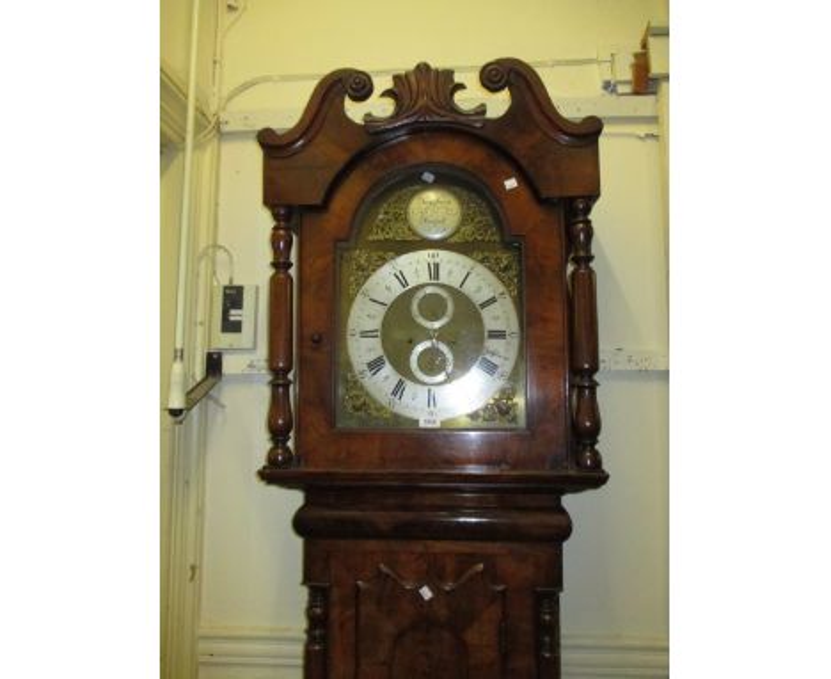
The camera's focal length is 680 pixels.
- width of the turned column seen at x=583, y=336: 4 centimeters
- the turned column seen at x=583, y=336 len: 45 centimeters
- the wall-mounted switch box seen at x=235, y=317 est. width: 9 centimeters
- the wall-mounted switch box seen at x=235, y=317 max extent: 14 centimeters
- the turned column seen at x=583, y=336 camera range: 113 centimeters
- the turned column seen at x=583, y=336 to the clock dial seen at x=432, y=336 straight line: 26 centimeters
